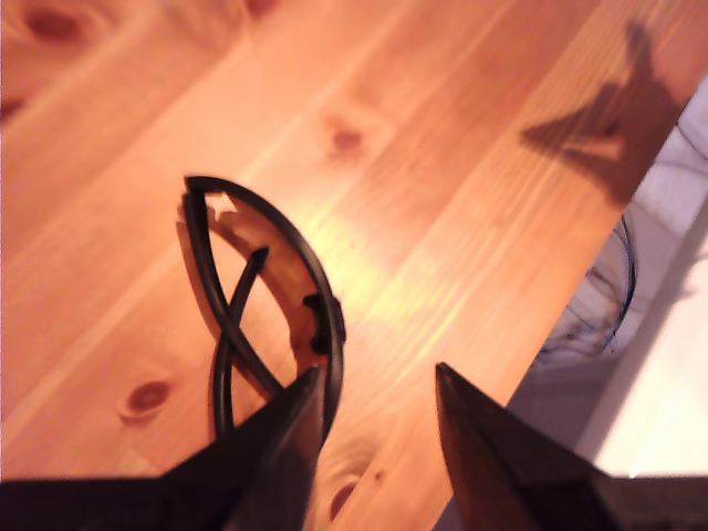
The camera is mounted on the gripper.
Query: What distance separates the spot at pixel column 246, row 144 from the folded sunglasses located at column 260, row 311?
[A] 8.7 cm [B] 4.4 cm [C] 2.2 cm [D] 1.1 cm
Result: A
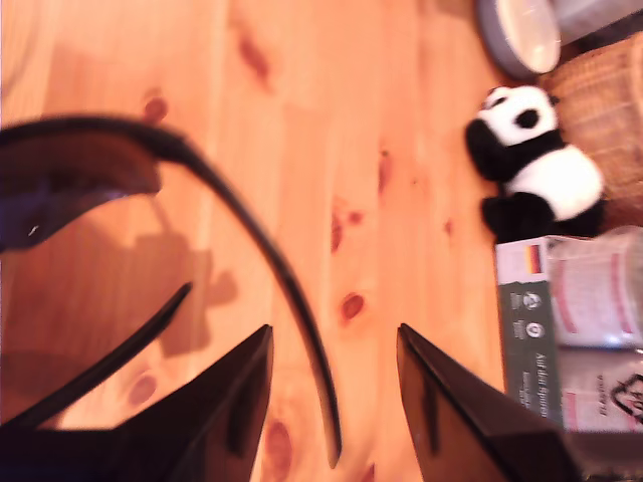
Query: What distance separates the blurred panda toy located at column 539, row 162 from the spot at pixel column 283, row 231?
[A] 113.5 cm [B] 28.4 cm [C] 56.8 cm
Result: B
